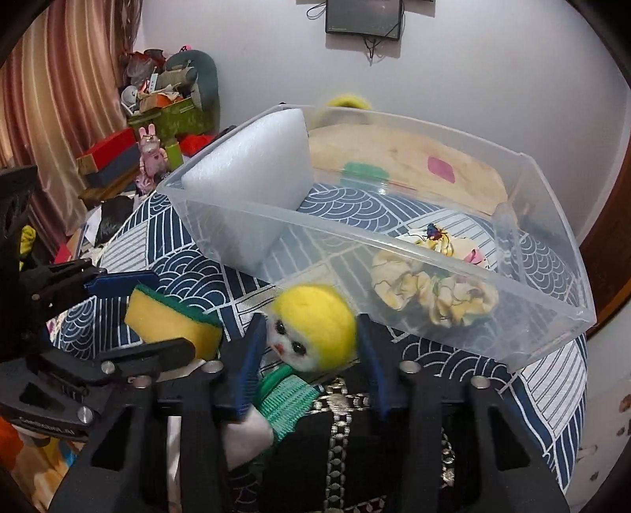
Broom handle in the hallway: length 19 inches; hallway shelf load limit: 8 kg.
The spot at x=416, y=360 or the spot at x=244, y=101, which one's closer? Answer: spot at x=416, y=360
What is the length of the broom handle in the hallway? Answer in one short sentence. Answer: The broom handle in the hallway is 19 inches long.
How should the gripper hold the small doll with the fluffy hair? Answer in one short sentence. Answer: Grip it gently around the body so the soft doll isn't crushed.
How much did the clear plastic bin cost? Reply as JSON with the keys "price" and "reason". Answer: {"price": null, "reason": "The photo doesn't show what the bin cost."}
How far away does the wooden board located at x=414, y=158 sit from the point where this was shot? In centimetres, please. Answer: 19
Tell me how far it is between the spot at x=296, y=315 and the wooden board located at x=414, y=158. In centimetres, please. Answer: 18
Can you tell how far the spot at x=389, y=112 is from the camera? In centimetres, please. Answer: 114
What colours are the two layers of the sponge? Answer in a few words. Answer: Yellow and green
